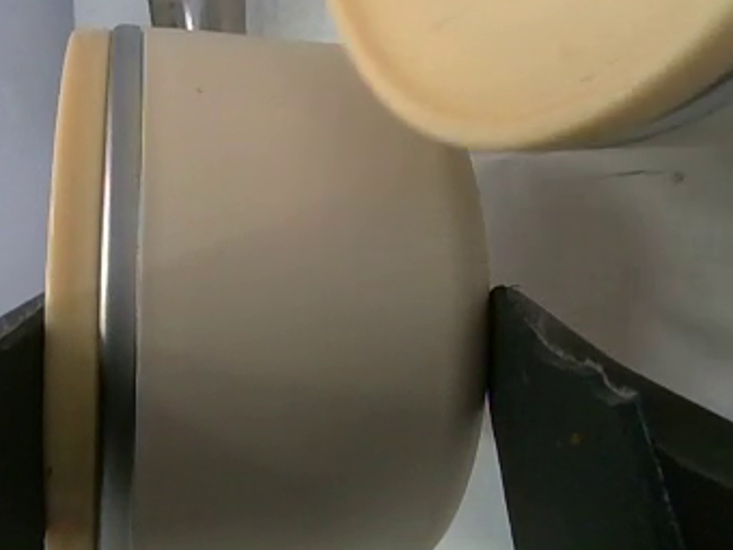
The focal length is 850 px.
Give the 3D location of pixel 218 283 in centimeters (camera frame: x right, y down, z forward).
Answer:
(-2.1, 0.1, 12.1)

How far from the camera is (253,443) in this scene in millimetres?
125

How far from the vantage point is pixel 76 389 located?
0.388 ft

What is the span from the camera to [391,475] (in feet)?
0.44

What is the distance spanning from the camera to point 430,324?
0.13 m

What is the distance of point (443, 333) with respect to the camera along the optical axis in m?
0.13

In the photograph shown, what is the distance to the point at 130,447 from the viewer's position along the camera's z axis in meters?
0.12

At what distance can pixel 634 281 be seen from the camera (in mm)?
183

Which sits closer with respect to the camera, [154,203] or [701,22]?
[701,22]

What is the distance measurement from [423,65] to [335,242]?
0.096 feet

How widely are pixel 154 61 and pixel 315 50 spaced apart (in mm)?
30

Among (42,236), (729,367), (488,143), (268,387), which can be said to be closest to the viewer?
(488,143)

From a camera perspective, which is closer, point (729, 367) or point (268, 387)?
point (268, 387)

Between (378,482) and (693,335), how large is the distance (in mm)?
75

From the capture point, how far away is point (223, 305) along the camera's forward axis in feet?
0.40

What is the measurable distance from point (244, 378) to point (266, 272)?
1.5 centimetres

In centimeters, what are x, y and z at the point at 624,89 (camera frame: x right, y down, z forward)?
(2.5, -1.8, 8.3)

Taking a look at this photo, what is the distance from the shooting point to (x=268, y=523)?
0.436 feet

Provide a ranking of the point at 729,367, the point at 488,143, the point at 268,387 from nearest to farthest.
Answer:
the point at 488,143 < the point at 268,387 < the point at 729,367

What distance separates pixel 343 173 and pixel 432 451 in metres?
0.05

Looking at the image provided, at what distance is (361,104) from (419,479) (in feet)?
0.20

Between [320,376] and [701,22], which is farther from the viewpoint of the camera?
[320,376]

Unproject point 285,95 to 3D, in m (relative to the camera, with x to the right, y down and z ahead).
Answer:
(-0.013, -0.029, 0.137)
